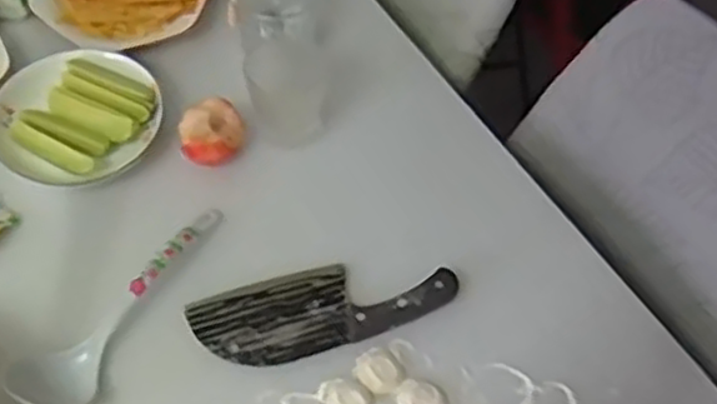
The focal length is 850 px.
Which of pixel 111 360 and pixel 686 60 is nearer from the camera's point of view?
pixel 111 360

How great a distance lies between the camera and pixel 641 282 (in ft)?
3.02

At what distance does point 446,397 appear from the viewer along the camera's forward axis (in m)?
0.76

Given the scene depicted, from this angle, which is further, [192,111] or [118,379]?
[192,111]

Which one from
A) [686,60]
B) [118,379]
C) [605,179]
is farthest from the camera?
[605,179]

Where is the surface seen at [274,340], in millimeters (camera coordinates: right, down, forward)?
(-79, 128, 782)

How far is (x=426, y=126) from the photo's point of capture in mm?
927

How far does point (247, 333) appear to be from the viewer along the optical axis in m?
0.79

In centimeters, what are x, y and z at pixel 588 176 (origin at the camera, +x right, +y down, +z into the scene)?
(25.2, -2.7, 95.3)

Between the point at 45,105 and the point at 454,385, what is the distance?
52.4cm

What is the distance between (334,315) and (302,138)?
227 mm

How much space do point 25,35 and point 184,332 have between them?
18.13 inches

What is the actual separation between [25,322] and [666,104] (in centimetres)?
66.2

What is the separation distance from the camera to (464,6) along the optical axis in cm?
104.8

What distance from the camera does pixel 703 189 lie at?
0.84 meters

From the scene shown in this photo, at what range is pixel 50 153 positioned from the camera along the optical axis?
87.3 cm

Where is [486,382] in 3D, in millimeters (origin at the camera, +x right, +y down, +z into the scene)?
(114, 162, 768)

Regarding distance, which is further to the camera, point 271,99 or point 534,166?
point 534,166

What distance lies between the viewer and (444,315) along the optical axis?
79.6 cm

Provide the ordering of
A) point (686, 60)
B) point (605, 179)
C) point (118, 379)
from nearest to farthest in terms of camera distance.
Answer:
point (118, 379) < point (686, 60) < point (605, 179)

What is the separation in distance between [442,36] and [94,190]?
0.47 metres

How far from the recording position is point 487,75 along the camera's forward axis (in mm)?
1679

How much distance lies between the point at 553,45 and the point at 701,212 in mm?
797
